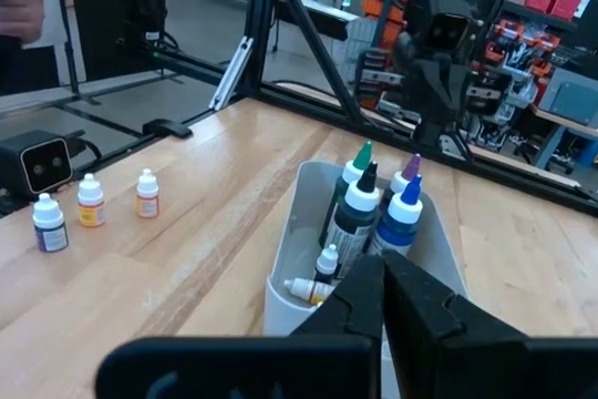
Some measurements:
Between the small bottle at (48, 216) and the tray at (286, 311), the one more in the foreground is the tray.
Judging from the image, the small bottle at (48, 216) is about 1.9 inches long.
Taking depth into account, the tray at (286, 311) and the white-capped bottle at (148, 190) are 8.3 inches apart.
